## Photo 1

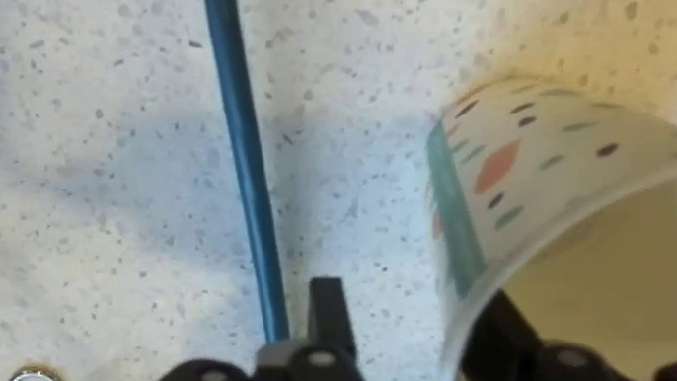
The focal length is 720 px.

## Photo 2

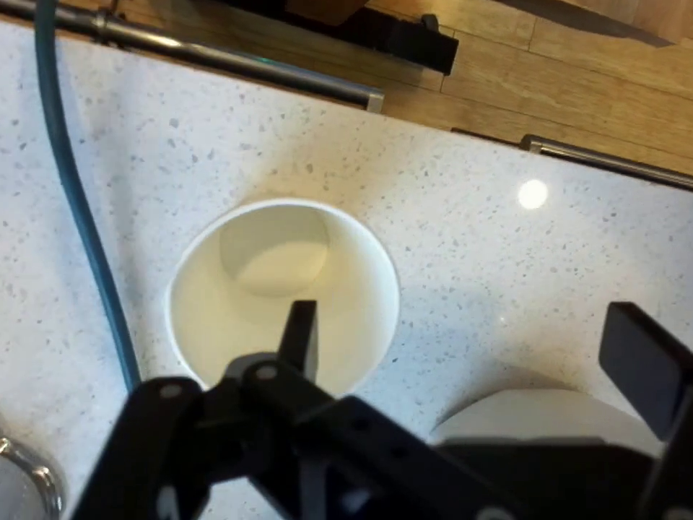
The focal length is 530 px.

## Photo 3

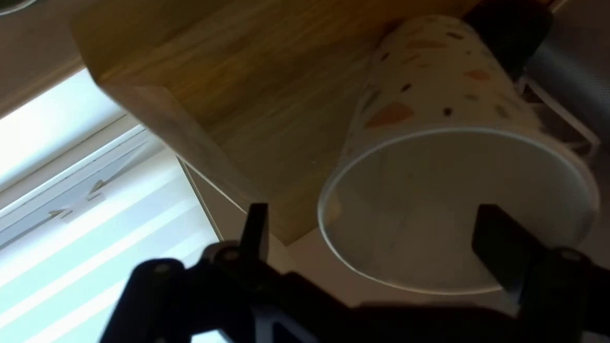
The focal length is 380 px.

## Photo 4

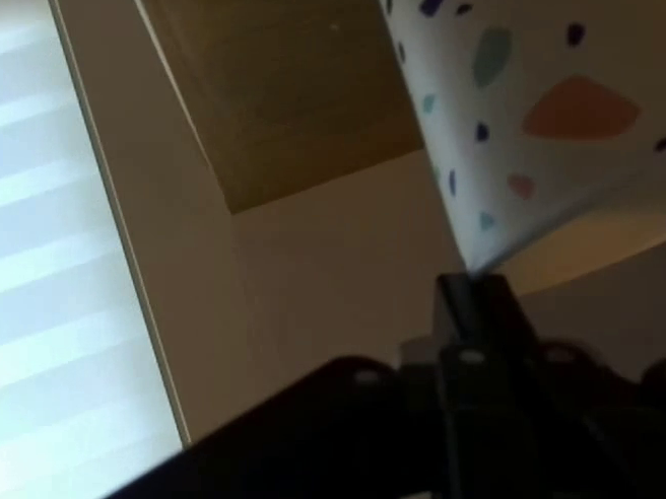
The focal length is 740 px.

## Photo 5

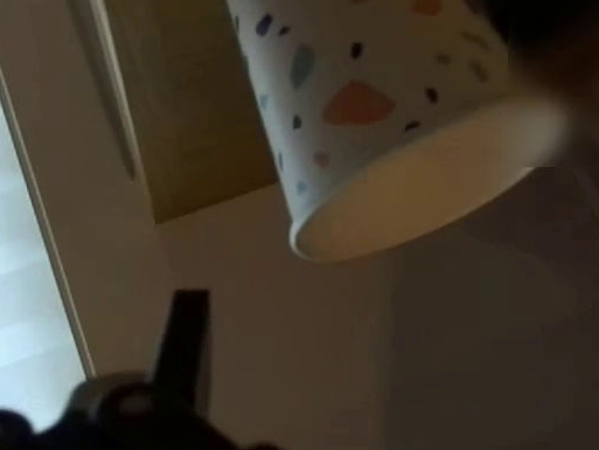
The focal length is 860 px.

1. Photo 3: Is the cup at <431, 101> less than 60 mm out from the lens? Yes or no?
No
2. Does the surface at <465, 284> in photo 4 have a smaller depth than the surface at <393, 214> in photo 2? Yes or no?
Yes
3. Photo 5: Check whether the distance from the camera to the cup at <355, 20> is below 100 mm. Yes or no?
No
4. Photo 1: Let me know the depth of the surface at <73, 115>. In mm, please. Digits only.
215
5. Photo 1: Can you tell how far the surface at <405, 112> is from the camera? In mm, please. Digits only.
227
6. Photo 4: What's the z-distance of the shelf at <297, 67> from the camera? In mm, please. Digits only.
290
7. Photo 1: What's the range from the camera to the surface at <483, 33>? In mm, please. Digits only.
222
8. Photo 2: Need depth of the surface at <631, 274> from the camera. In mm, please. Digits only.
356
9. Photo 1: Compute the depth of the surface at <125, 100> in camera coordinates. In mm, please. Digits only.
215
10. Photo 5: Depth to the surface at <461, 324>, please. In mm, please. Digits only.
486
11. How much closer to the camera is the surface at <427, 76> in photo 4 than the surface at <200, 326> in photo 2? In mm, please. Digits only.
58
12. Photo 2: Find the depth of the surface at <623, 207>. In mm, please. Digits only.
342
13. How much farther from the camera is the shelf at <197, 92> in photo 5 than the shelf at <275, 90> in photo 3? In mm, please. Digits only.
190
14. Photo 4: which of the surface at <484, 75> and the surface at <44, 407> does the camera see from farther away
surface at <44, 407>
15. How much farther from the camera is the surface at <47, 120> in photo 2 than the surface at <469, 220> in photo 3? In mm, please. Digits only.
64
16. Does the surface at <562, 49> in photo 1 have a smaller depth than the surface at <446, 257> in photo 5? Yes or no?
Yes
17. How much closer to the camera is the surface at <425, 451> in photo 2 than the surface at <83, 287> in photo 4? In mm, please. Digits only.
372
